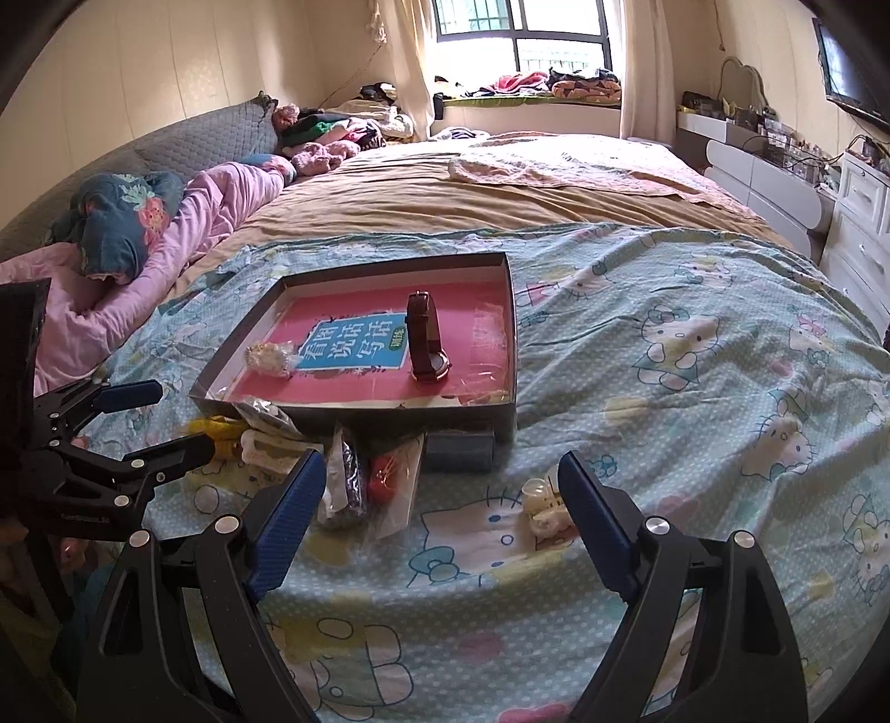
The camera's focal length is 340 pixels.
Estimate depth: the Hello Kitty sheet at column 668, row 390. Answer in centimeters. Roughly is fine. 24 cm
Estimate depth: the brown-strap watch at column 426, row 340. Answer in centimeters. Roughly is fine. 26 cm
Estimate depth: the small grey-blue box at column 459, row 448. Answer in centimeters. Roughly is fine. 21 cm
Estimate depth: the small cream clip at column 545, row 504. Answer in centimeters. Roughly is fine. 18 cm
